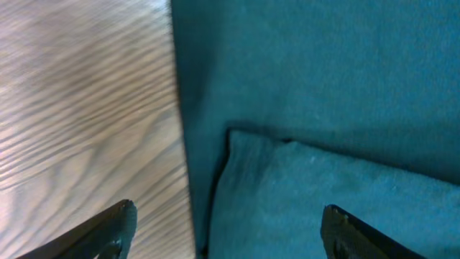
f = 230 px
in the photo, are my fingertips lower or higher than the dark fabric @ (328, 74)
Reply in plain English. The fingertips are lower in the photo.
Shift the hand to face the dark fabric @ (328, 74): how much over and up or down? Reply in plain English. To aim the arm at the dark fabric @ (328, 74), jog it 6.7 cm to the right and 3.6 cm up.
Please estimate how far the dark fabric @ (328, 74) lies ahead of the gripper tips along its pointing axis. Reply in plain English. Depth-wise, along the approach, the dark fabric @ (328, 74) lies in front of the fingers by 8.9 cm.
